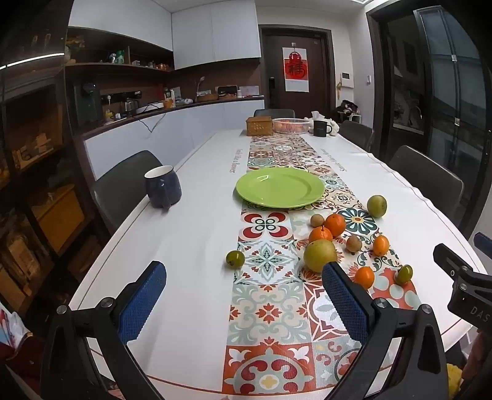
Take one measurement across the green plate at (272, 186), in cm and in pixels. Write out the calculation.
Actual span ~ 21.7 cm
Edges: (235, 186), (324, 188)
Apparent span = sqrt((324 - 235)**2 + (188 - 186)**2) = 89 px
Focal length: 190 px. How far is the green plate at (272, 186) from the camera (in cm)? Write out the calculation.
Depth = focal length * actual span / apparent span = 190 * 21.7 / 89 = 46.3 cm
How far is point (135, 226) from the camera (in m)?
0.391
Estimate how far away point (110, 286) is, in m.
0.246
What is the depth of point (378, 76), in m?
1.238
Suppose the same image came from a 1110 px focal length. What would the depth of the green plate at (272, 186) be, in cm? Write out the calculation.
Depth = focal length * actual span / apparent span = 1110 * 21.7 / 89 = 270.6 cm
